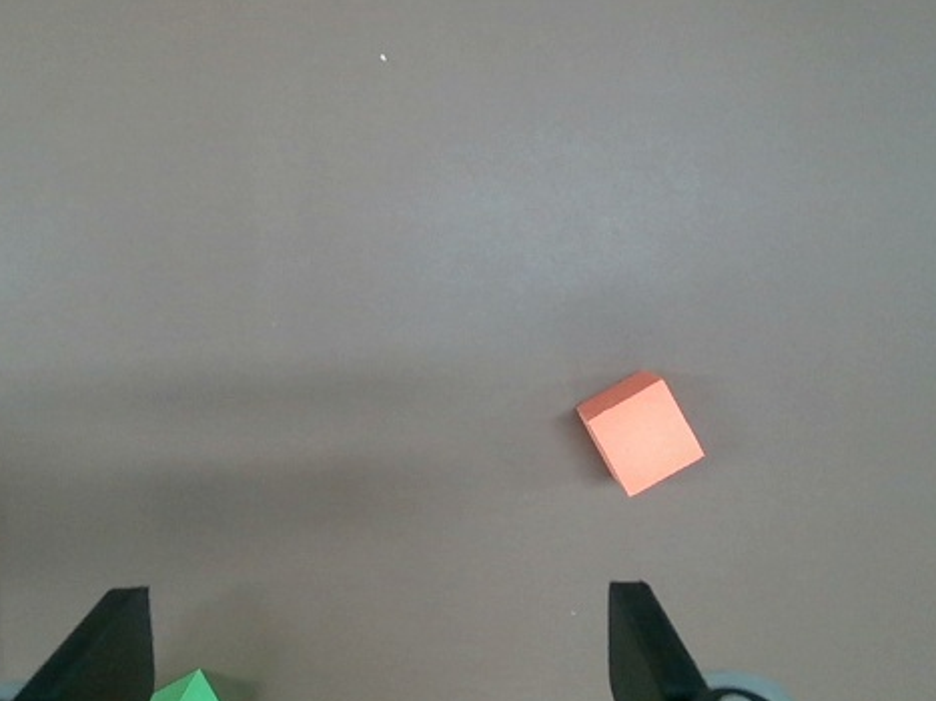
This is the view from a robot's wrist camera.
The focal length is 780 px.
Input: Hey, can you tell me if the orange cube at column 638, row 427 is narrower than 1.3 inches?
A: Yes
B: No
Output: B
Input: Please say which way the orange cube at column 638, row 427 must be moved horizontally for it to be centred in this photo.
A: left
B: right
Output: A
